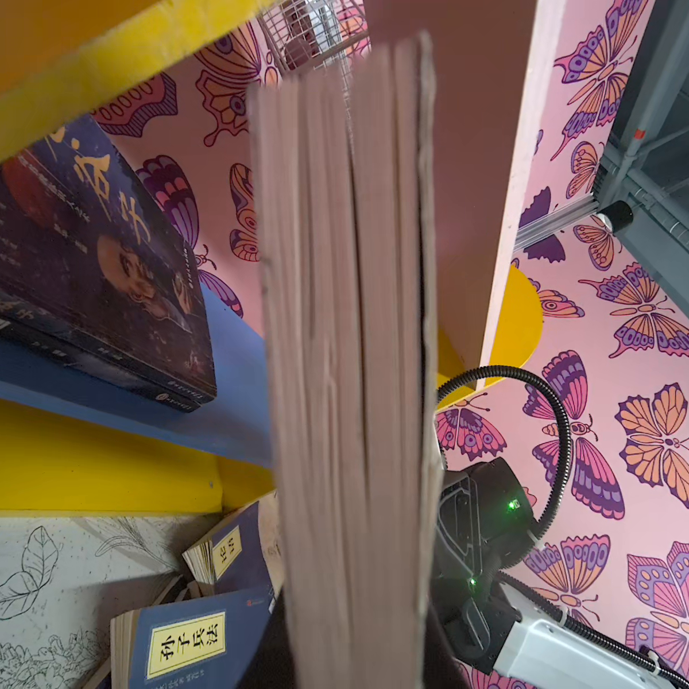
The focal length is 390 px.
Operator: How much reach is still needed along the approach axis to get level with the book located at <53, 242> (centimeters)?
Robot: 13.5 centimeters.
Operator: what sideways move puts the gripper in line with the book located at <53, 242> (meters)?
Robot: Left by 0.148 meters.
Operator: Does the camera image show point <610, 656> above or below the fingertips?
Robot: Below.
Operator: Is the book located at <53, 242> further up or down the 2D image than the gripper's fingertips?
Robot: Up.
